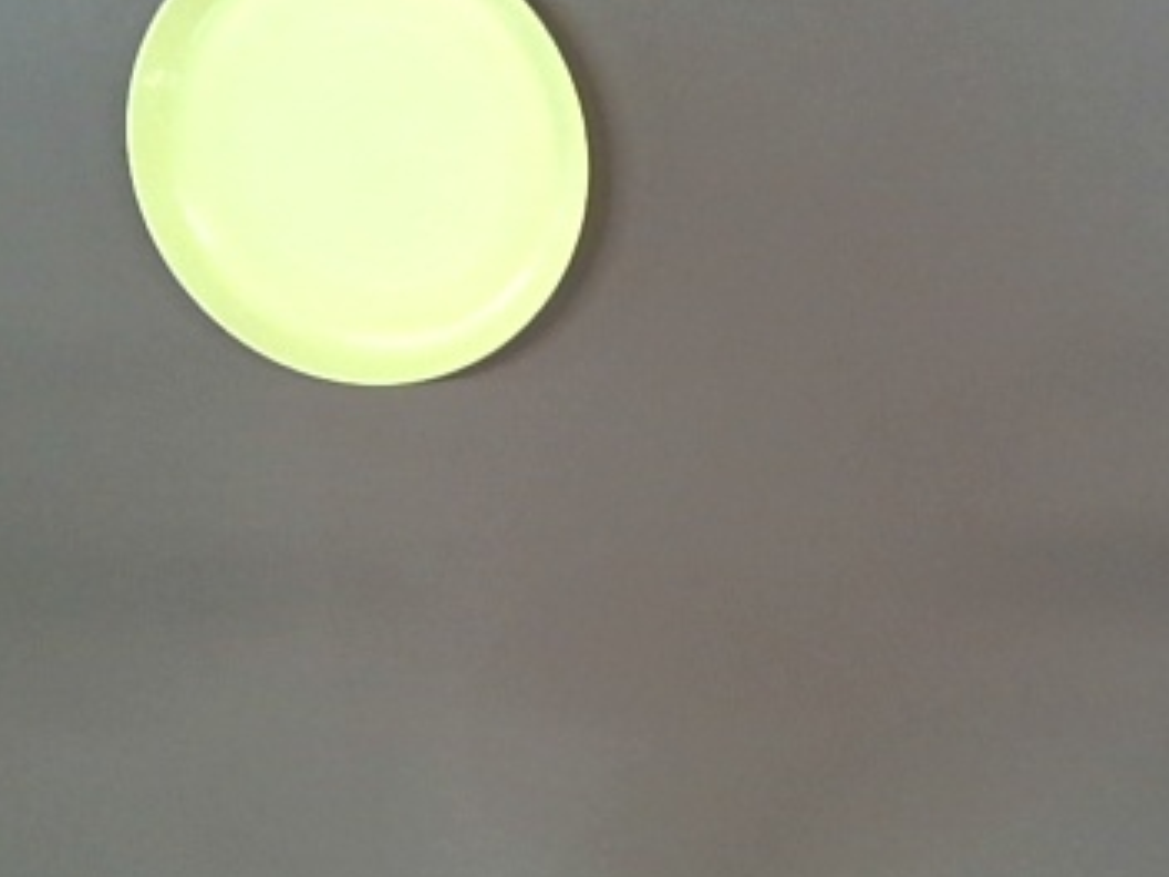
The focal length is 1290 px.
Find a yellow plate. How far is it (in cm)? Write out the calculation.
Pixel: (360, 157)
Opposite edges: (127, 149), (586, 149)
Size in pixels = 586 − 127 = 459 px
Actual size ≈ 18.6 cm
Distance = focal length × actual size ÷ size in pixels = 1290 × 18.6 ÷ 459 = 52.3 cm
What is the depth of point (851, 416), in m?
0.564
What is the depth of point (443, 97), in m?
0.520
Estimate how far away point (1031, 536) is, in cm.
58.1
